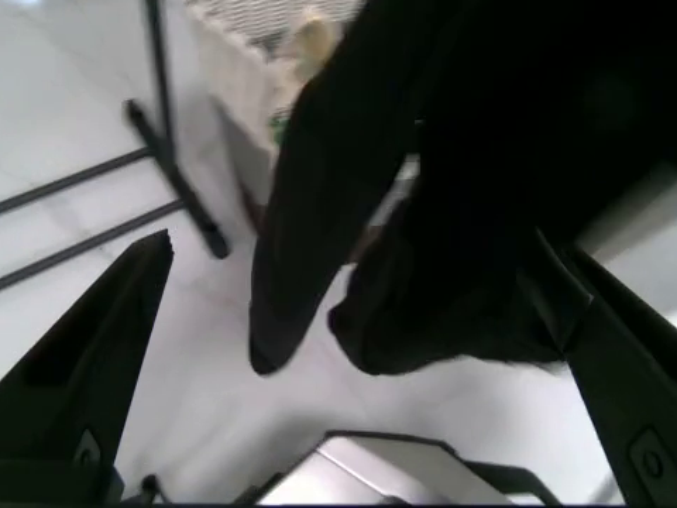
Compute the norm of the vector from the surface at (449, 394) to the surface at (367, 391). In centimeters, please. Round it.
approx 16 cm
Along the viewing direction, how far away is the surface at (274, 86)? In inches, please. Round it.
19 in from the camera.
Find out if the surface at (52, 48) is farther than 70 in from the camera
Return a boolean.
false
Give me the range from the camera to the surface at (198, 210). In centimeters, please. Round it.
It's about 88 cm away.
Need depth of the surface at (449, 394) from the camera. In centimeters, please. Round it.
The camera is 87 cm from the surface at (449, 394).
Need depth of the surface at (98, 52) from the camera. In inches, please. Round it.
The camera is 41 in from the surface at (98, 52).
